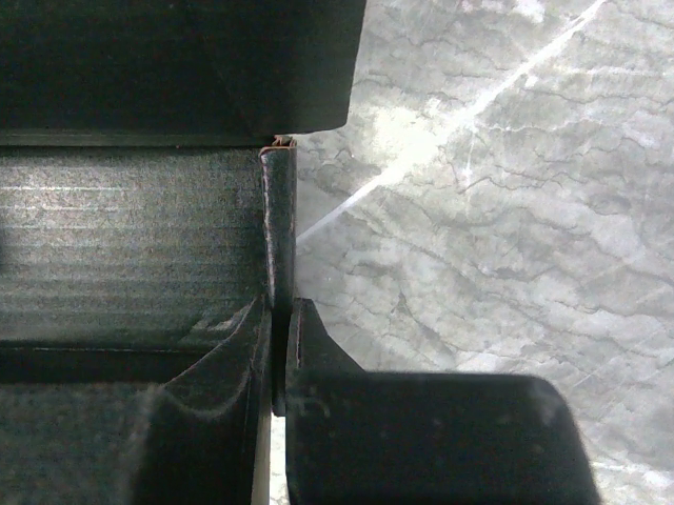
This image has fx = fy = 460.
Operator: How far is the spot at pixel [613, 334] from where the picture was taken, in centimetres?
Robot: 14.7 centimetres, roughly.
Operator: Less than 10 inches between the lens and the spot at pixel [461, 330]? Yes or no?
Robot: Yes.
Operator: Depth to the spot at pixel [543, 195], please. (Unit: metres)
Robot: 0.137 metres.
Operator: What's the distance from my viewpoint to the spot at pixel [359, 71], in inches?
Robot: The camera is 5.2 inches from the spot at pixel [359, 71].
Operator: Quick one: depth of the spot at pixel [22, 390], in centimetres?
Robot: Approximately 3.2 centimetres.
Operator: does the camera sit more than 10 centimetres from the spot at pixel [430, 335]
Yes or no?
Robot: Yes.
